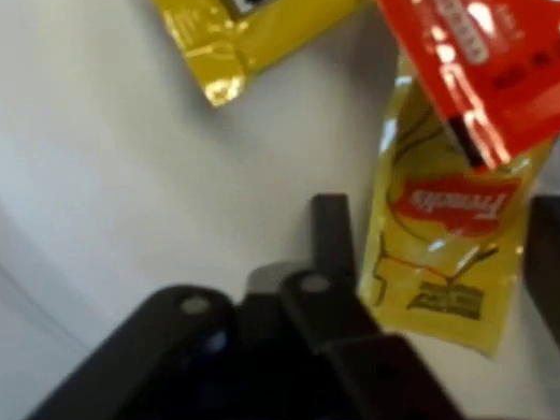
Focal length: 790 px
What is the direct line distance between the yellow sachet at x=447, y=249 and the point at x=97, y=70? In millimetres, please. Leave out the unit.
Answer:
78
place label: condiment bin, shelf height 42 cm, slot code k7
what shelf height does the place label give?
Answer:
the label gives a shelf height of 42 cm.
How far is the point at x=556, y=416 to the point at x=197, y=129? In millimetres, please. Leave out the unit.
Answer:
98
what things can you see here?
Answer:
there are two yellow sachets, a red sachet, a white surface and parts of a black gripper.
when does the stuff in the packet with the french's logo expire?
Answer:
can't tell from the photo
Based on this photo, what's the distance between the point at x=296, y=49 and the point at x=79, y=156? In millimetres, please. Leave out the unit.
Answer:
46
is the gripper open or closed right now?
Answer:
it looks open, with its fingers spread apart.
